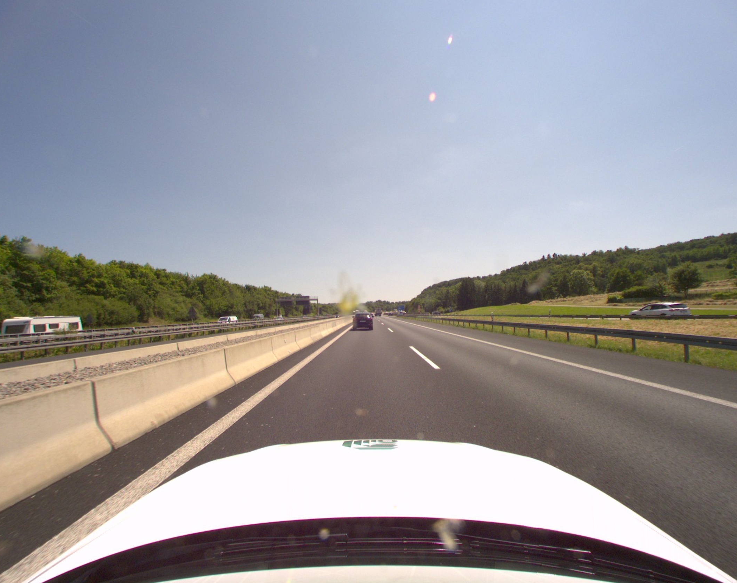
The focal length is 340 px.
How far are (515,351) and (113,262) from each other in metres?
79.5

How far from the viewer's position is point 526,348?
43.5 feet

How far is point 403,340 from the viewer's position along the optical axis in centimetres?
1812

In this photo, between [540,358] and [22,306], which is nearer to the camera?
[540,358]

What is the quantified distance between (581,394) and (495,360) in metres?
3.97

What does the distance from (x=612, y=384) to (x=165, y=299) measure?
78986 millimetres

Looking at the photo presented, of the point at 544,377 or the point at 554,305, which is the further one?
the point at 554,305

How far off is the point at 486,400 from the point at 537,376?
2.73m

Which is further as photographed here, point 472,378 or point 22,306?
point 22,306

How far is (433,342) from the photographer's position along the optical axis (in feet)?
53.4

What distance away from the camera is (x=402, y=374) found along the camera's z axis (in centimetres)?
824

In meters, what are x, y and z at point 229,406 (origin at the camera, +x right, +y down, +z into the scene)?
(-2.32, 1.89, 5.50)

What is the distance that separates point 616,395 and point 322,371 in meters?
6.26

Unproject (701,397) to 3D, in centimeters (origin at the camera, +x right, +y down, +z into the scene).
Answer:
(554, 176, 560)

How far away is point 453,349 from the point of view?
13374 mm

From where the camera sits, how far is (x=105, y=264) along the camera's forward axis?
61.2 meters

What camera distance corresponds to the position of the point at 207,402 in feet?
19.0

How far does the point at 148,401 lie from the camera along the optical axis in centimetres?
460

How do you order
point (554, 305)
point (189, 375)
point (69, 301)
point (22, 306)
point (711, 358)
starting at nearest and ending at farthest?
point (189, 375) → point (711, 358) → point (22, 306) → point (69, 301) → point (554, 305)

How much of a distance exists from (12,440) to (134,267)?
240ft

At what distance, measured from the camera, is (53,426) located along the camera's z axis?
324cm

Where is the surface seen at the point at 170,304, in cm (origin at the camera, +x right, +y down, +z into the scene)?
(-4113, 273, 6972)

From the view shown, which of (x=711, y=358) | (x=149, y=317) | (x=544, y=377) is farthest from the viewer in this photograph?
(x=149, y=317)
